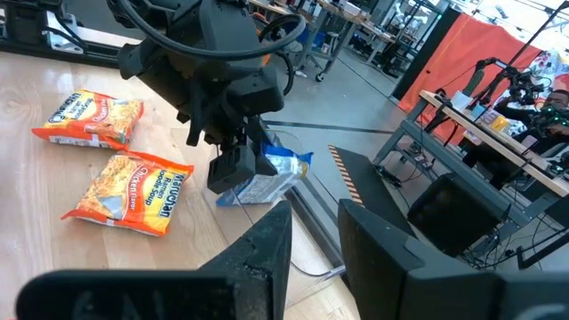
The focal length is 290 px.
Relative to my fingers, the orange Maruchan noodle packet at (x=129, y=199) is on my left.
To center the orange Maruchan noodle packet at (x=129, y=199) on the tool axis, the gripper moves 20.4cm left and 11.2cm down.
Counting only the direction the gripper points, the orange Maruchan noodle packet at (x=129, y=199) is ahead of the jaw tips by 21.7cm.
